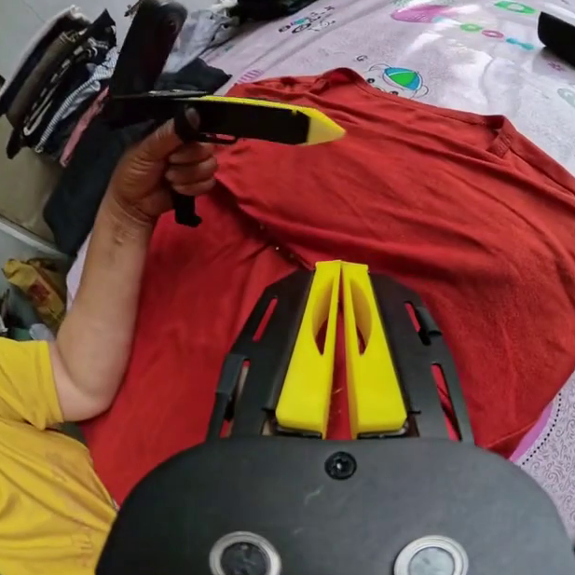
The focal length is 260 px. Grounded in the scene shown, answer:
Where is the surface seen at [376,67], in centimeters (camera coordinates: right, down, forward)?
(13.0, -35.1, 30.8)

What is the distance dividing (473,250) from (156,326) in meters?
0.37

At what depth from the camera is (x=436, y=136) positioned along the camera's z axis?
0.22 m

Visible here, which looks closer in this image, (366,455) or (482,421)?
(366,455)

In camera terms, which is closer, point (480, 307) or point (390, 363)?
point (390, 363)

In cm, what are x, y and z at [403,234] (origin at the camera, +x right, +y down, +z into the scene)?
(9.8, -4.5, 20.3)

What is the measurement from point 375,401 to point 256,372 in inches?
1.33

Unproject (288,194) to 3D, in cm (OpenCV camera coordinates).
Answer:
(-0.1, -10.3, 28.1)

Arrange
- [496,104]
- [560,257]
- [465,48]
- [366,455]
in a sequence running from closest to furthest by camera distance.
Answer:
[366,455], [560,257], [496,104], [465,48]

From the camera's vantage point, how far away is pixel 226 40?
747 mm

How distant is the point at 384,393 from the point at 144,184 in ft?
0.83

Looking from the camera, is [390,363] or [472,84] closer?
[390,363]

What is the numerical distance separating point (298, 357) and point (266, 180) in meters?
0.27

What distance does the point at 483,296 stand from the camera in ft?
0.52

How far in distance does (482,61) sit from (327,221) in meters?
0.37

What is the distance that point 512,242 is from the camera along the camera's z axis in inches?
5.99

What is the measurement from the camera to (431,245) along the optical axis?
0.622 ft

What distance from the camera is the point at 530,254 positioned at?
0.468ft

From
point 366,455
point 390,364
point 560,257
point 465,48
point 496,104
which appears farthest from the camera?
point 465,48

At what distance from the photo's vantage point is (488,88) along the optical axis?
21.0 centimetres

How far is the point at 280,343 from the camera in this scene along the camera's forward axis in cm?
8.2

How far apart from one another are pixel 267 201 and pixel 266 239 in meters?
0.05

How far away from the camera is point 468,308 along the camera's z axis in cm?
16.3
